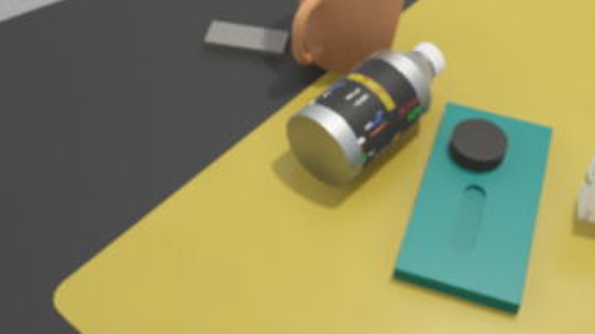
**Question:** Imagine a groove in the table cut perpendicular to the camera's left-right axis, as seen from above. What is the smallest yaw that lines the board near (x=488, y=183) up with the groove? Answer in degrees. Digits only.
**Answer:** 19

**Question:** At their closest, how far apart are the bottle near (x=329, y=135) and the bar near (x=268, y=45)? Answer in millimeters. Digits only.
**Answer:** 85

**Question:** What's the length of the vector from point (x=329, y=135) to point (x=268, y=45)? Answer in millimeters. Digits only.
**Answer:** 173

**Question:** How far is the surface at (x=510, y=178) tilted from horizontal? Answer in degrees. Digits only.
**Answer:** 0

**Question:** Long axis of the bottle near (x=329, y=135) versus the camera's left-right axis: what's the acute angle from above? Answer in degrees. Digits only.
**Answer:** 47

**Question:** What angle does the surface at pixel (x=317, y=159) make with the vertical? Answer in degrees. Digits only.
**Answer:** 0

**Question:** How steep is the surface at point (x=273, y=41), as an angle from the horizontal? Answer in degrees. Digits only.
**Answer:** 1

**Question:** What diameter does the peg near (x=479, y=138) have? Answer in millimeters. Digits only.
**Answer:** 44

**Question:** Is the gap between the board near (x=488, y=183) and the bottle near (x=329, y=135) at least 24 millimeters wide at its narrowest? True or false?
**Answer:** false

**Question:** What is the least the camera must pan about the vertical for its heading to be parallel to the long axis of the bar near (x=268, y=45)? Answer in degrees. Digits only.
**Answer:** 79

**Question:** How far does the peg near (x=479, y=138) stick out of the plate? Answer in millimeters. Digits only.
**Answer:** 14

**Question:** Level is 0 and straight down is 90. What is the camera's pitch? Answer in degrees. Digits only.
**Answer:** 50

